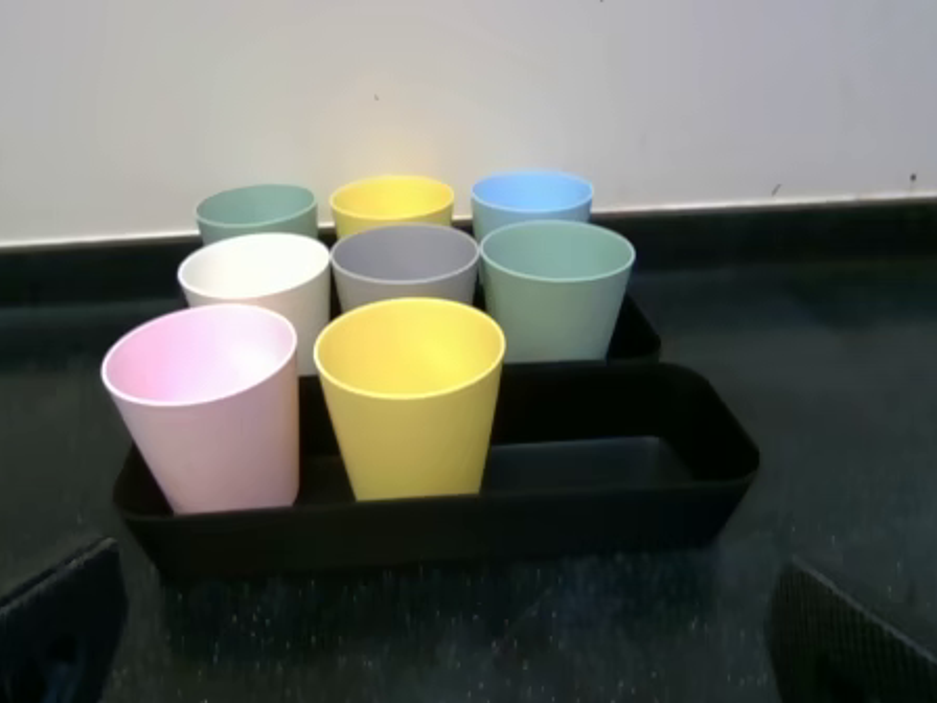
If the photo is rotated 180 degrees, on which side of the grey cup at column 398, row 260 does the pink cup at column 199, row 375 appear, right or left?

Right

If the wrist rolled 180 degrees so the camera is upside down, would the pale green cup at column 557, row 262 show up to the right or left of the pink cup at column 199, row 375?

Left

